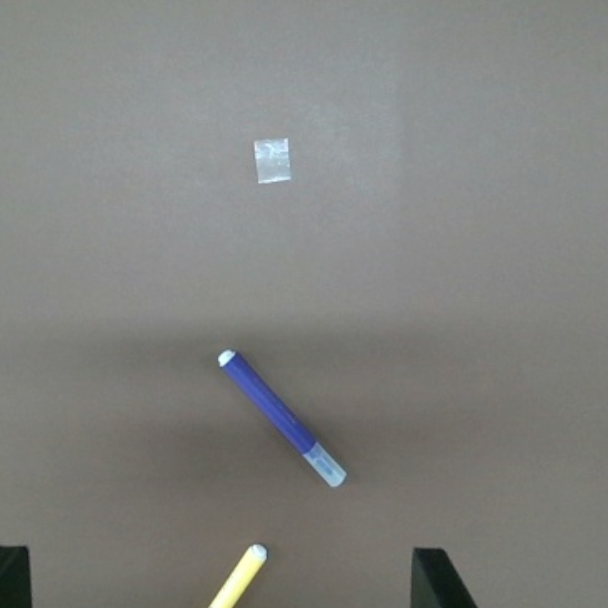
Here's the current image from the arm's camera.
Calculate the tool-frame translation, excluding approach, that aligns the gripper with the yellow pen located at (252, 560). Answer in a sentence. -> The sideways and vertical offset from the gripper's axis to the yellow pen located at (252, 560) is 0.1 cm to the right and 15.4 cm down.
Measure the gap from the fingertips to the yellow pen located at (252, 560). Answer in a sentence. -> Measured at the fingertips, my distance to the yellow pen is 35.7 cm.
